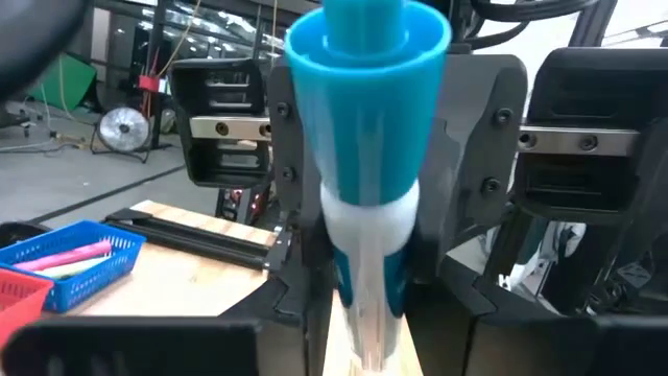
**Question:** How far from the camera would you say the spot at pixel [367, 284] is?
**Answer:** 2.8 inches

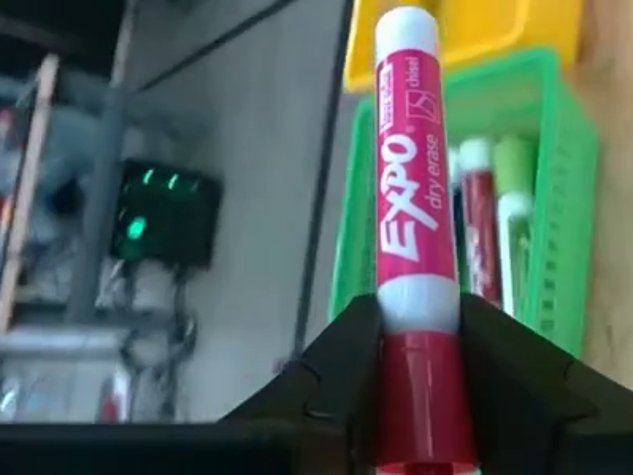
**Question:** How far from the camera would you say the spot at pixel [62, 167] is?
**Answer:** 109.8 inches

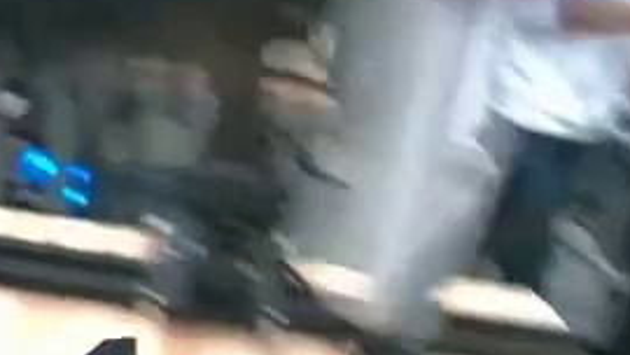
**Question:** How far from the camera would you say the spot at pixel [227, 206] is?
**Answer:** 25.6 inches

